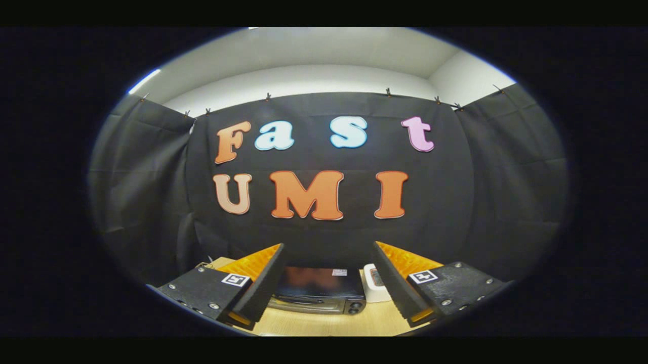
[request] Depth of the point at (335, 85) from the viewer?
[A] 1.29 m
[B] 2.23 m
[reply] [A]
[request] Find the depth of the point at (361, 79).
[A] 0.73 m
[B] 1.31 m
[reply] [B]
[request] Where along the depth axis is the point at (354, 68), counting from the camera?
[A] 4.57 m
[B] 2.46 m
[C] 1.32 m
[reply] [C]
[request] Depth reading at the point at (397, 118)?
[A] 0.86 m
[B] 0.40 m
[reply] [A]
[request] Need depth of the point at (257, 150) from the camera.
[A] 0.28 m
[B] 0.41 m
[C] 0.61 m
[D] 0.91 m
[reply] [D]
